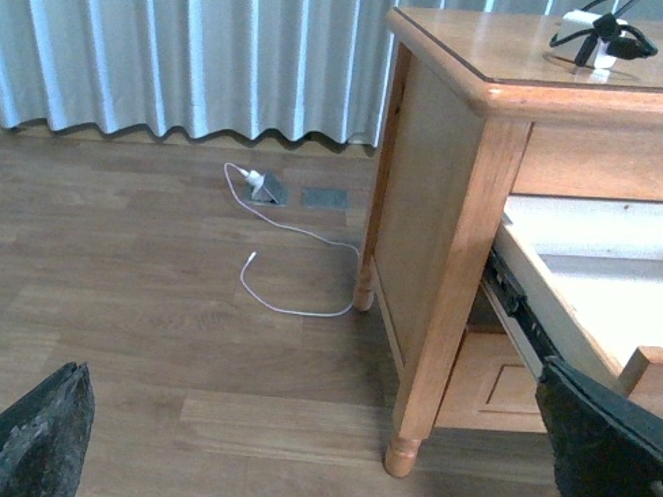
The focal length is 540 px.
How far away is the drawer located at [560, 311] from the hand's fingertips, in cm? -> Roughly 36cm
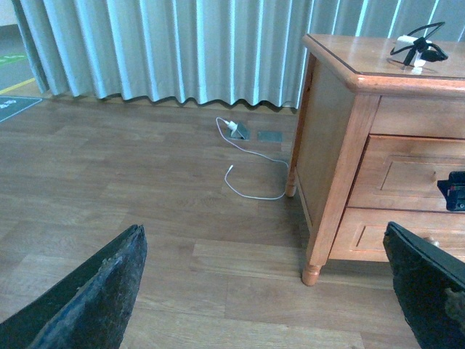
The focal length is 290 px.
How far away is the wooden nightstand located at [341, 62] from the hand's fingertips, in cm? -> Roughly 45cm
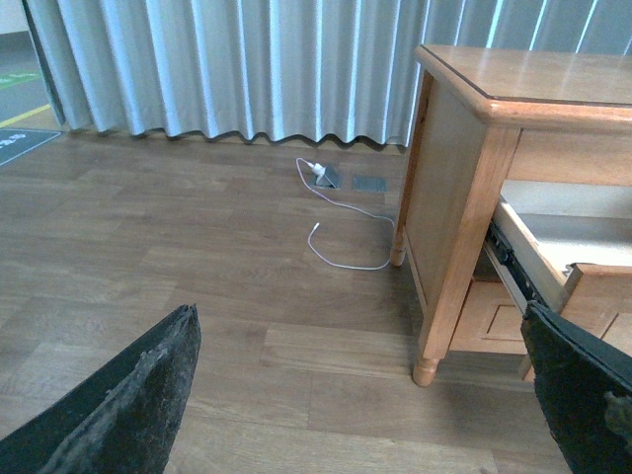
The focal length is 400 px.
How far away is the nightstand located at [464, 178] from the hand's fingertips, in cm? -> Roughly 43cm
